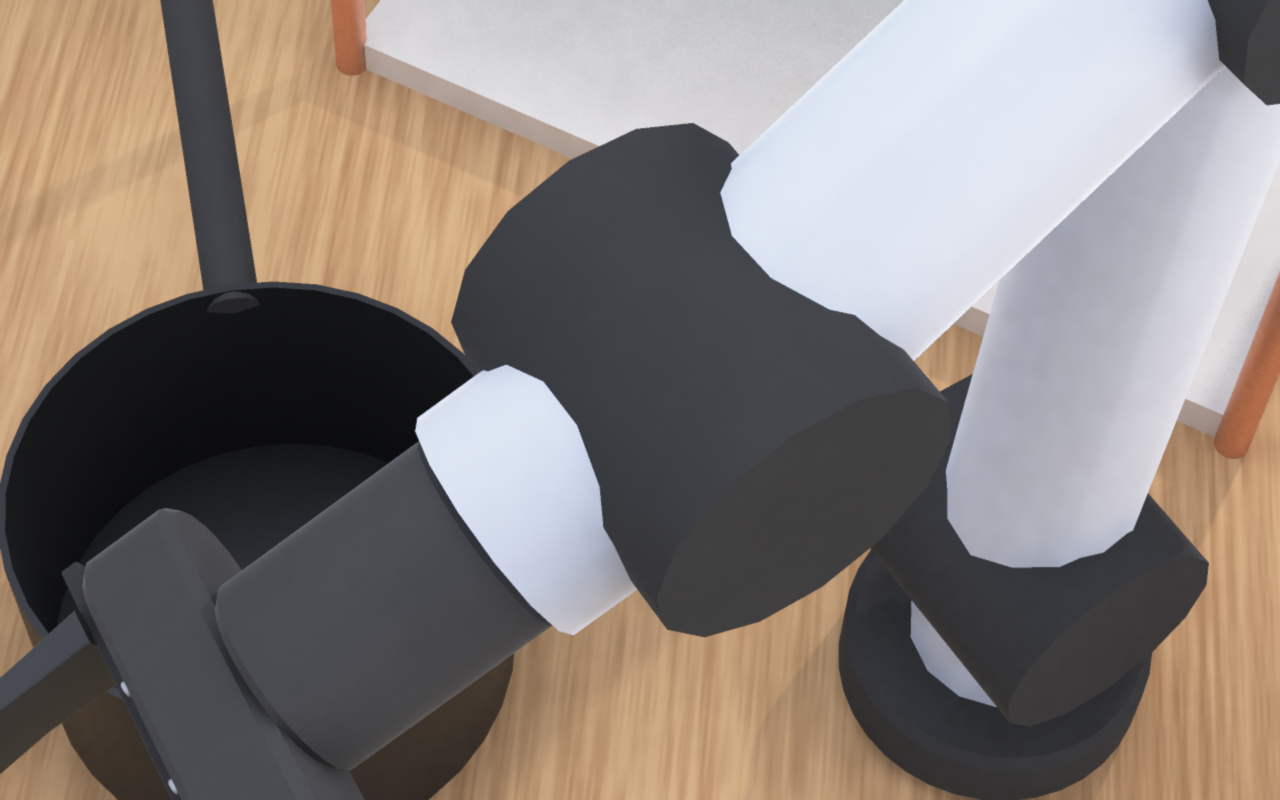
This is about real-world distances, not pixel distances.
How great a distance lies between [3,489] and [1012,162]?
0.474 meters

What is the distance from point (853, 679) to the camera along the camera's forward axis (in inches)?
43.21

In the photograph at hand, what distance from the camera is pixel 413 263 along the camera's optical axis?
1237 millimetres

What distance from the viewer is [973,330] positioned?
1226mm

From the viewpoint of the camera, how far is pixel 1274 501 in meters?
1.182

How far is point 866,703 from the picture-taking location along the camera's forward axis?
3.581 ft

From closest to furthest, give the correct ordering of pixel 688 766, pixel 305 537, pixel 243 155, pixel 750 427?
pixel 750 427
pixel 305 537
pixel 688 766
pixel 243 155

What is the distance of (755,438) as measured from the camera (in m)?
0.681

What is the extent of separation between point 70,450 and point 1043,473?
0.400 m

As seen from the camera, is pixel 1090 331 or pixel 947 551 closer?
pixel 1090 331

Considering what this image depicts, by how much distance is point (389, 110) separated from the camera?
4.224 ft

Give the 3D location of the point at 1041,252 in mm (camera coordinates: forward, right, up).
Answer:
(869, 129, 48)

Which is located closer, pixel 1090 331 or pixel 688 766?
pixel 1090 331

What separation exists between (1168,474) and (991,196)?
502 millimetres

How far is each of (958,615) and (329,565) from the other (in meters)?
0.354

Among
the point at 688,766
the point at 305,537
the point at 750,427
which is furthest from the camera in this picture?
the point at 688,766

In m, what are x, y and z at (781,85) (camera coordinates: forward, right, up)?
(1.282, 0.067, 0.150)

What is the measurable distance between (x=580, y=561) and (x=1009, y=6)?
0.610 feet

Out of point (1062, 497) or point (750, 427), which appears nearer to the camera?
point (750, 427)

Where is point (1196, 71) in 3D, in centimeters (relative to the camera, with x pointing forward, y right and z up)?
(72.8, 15.0, 8.9)

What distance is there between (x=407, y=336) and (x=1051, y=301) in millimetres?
310

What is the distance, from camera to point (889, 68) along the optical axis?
0.720 m

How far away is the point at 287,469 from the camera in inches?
45.99
